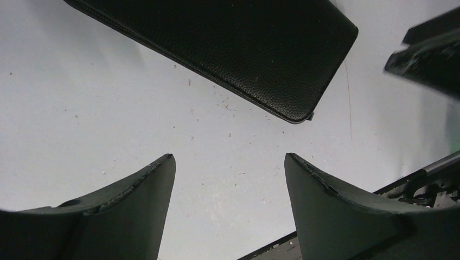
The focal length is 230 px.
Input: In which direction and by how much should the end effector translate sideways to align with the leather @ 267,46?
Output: right by 0.030 meters
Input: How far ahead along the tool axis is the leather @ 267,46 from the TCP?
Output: approx. 0.088 meters
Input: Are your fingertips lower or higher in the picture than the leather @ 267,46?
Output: lower
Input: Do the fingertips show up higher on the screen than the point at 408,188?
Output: yes
